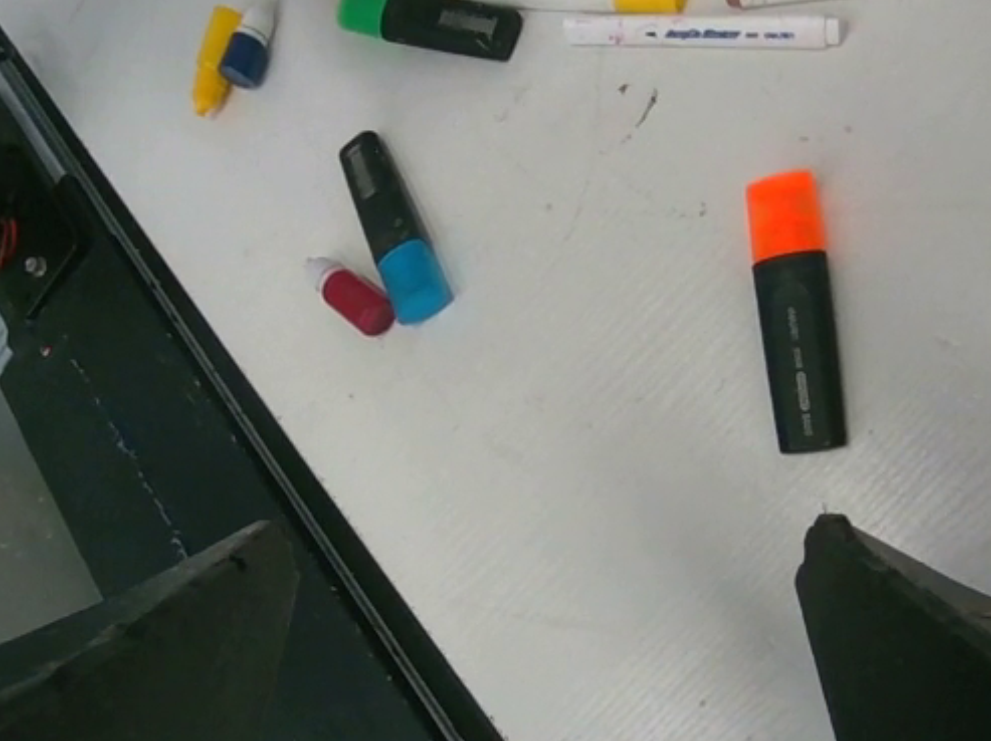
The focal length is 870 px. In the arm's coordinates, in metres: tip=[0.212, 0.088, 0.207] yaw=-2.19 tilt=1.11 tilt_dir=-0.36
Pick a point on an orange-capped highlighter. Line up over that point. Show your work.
Orange-capped highlighter: pixel (784, 209)
Going straight down, the gripper lands at: (790, 561)
Error right in the picture ≈ 0.009 m
Error up in the picture ≈ 0.130 m
Picture right, in the arm's axes = (cos(yaw), sin(yaw)) = (cos(-2.19), sin(-2.19)) = (-0.580, -0.814)
Picture up, in the arm's axes = (-sin(yaw), cos(yaw)) = (0.814, -0.580)
Move = error right × picture right + error up × picture up = 0.009 × (-0.580, -0.814) + 0.130 × (0.814, -0.580) = (0.101, -0.083) m
Goal = tip + move = (0.212, 0.088) + (0.101, -0.083) = (0.313, 0.005) m
Distance to move = √(0.101² + (-0.083)²) = 0.131 m
Already lined up (within 0.02 m)? 0.131 ≥ 0.02, so no
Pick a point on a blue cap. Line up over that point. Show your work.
Blue cap: pixel (411, 270)
Going straight down, the gripper lands at: (790, 561)
Error right in the picture ≈ -0.161 m
Error up in the picture ≈ 0.135 m
Picture right, in the arm's axes = (cos(yaw), sin(yaw)) = (cos(-2.19), sin(-2.19)) = (-0.580, -0.814)
Picture up, in the arm's axes = (-sin(yaw), cos(yaw)) = (0.814, -0.580)
Move = error right × picture right + error up × picture up = -0.161 × (-0.580, -0.814) + 0.135 × (0.814, -0.580) = (0.203, 0.053) m
Goal = tip + move = (0.212, 0.088) + (0.203, 0.053) = (0.415, 0.141) m
Distance to move = √(0.203² + 0.053²) = 0.210 m
Already lined up (within 0.02 m)? 0.210 ≥ 0.02, so no
